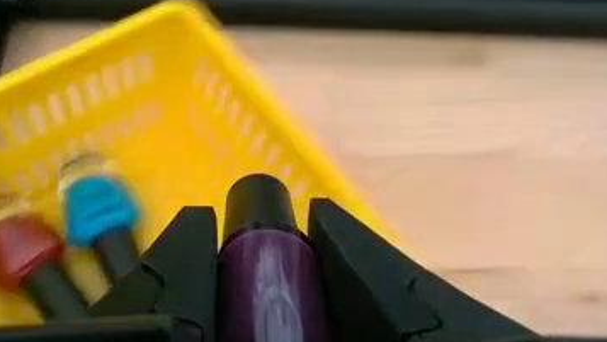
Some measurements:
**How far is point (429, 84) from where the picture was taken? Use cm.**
26.0 cm

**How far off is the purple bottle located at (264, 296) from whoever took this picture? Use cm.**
7.5 cm

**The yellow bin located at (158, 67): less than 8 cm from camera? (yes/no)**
no

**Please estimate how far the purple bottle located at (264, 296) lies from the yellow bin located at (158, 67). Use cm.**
13.8 cm

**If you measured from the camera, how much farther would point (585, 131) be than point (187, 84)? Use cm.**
6.2 cm

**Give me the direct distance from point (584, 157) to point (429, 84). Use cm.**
7.0 cm

